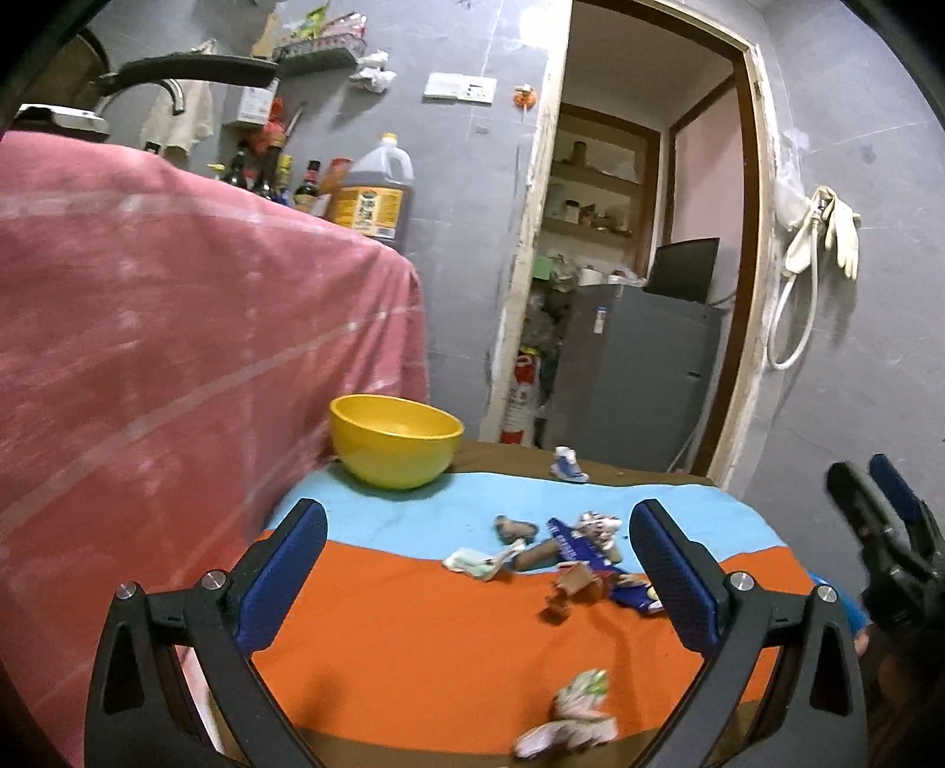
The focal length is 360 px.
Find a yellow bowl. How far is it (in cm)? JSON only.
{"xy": [394, 441], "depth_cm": 30.0}
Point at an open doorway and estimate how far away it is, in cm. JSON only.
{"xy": [638, 237], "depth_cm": 186.3}
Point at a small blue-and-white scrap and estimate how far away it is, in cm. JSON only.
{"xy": [569, 464], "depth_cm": 39.1}
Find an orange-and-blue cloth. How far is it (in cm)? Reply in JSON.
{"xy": [414, 638], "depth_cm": 17.6}
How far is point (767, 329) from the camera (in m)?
0.754
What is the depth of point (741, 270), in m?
0.840
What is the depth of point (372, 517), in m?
0.285
